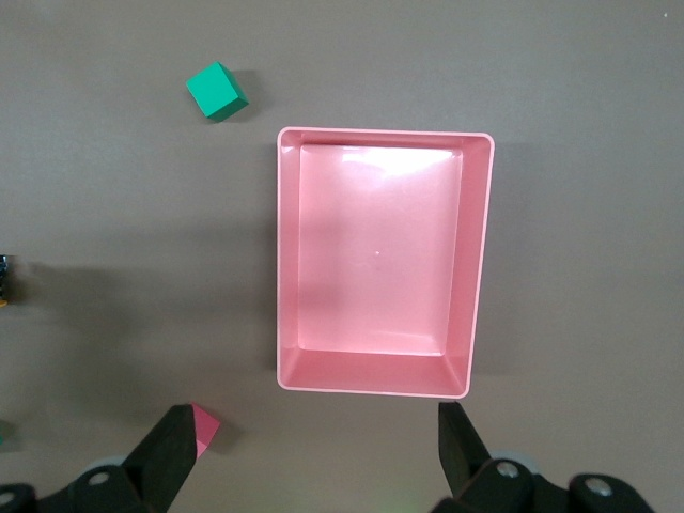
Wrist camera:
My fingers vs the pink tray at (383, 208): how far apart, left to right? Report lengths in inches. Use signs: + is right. 2.7
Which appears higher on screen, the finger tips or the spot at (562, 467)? the finger tips
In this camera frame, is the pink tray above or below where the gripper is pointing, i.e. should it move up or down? up
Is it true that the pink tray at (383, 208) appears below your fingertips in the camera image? no
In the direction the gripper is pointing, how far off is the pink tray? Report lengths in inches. 16.5
